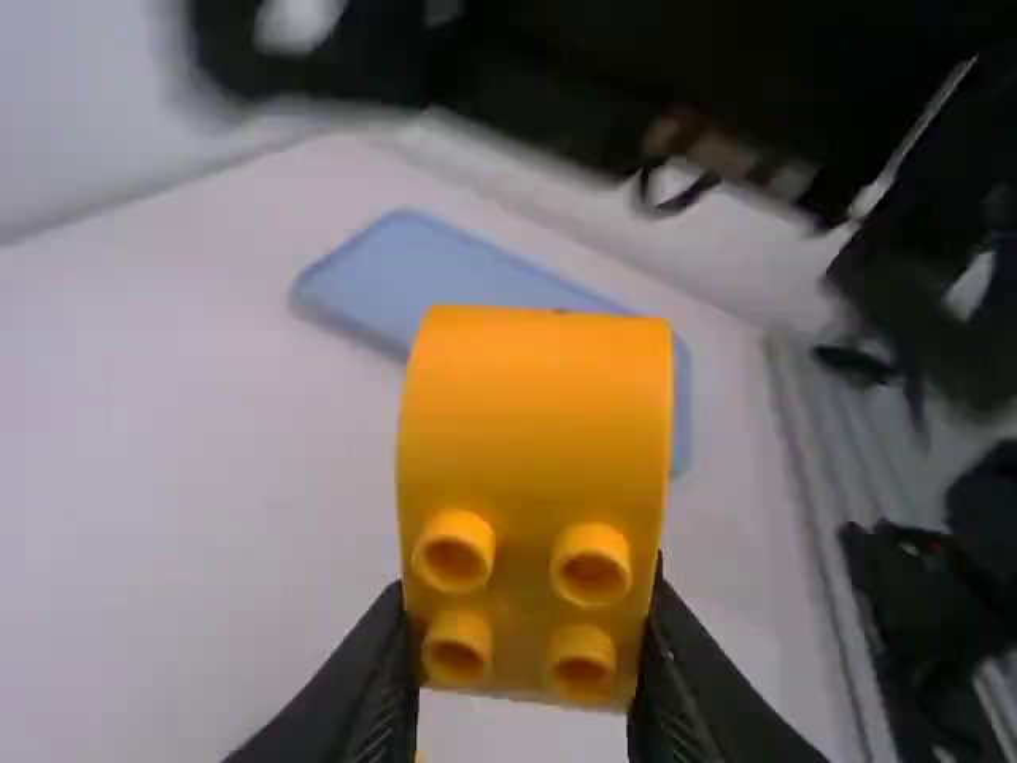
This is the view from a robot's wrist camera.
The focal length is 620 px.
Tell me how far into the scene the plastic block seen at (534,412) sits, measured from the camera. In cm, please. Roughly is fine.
Maybe 7 cm.

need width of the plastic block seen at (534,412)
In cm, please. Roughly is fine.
About 3 cm, judging by the image.

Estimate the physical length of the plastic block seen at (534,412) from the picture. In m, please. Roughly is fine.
Best guess, 0.05 m.

